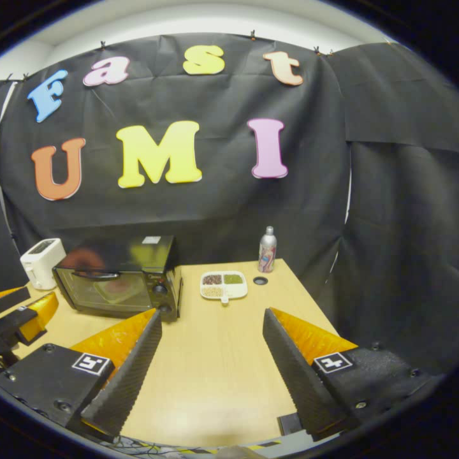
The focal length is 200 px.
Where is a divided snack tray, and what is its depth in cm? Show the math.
Location: (220, 282)
Edge pixels: (199, 284), (246, 284)
Apparent size = 246 - 199 = 47 px
Physical size ≈ 15.7 cm
Distance from the camera = focal length × physical size / apparent size = 200 × 15.7 / 47 = 66.8 cm
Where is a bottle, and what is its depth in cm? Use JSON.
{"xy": [268, 240], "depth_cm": 71.1}
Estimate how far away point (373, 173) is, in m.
0.651
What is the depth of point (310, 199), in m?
0.879
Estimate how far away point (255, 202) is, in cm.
86.9
